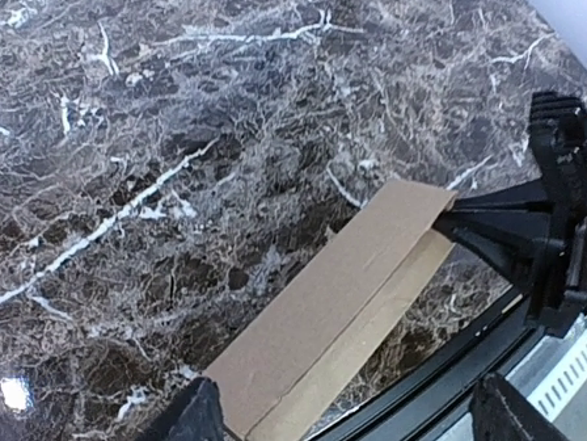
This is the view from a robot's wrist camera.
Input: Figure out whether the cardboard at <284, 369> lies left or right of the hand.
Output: left
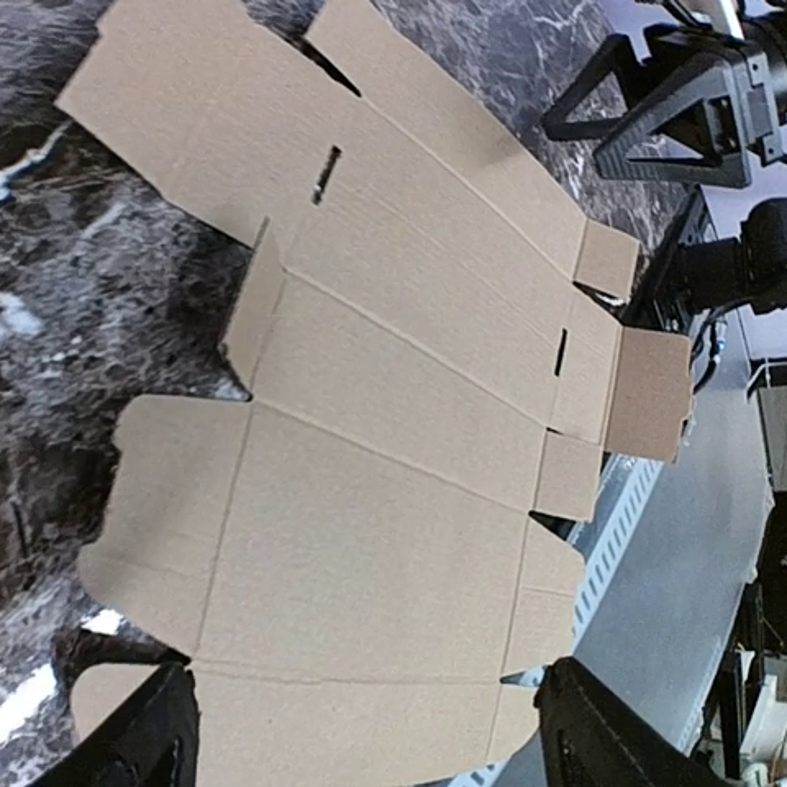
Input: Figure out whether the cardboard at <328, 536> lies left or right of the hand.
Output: left
